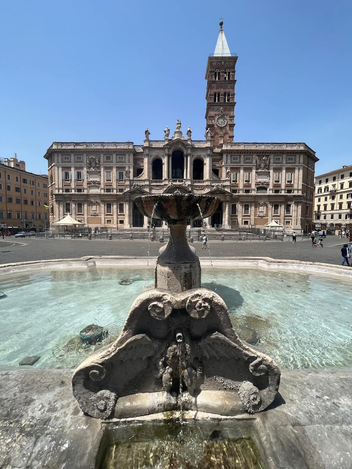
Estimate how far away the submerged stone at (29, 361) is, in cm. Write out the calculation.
Endpoints: (19, 362), (38, 359)
Actual span ≈ 28.3 cm
Span in pixels = sqrt((38 - 19)^2 + (362 - 359)^2) = 19 px
Focal length ≈ 220 px
Depth = focal length * actual span / span in pixels = 220 * 28.3 / 19 = 327.7 cm
